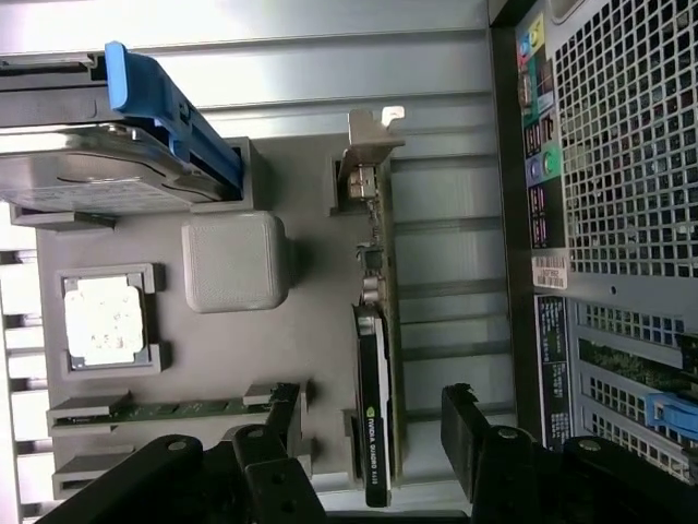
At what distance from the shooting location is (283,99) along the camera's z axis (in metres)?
0.267

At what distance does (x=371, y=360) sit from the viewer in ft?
0.620

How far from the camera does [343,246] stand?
26.5 centimetres

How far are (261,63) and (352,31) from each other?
0.199ft

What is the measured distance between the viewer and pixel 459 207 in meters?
0.269

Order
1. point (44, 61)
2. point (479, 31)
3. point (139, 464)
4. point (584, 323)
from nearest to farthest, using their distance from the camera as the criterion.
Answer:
point (139, 464) → point (44, 61) → point (584, 323) → point (479, 31)

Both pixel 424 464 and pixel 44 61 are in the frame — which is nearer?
pixel 44 61

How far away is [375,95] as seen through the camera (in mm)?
267

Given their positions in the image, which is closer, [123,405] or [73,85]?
[73,85]

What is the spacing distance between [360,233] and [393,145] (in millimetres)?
119

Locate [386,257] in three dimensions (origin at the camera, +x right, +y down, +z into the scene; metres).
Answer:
(0.017, -0.005, 0.188)

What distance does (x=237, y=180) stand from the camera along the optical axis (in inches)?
8.39

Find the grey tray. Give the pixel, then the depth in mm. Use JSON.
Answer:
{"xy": [217, 360], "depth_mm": 264}

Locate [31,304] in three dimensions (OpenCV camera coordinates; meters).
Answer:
(-0.199, 0.023, 0.267)

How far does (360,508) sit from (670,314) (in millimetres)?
210

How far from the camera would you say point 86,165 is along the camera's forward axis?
135 mm

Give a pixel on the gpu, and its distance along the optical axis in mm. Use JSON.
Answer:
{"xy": [375, 360], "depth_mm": 189}

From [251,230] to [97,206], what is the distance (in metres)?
0.134

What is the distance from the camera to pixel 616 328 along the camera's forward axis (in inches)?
7.39
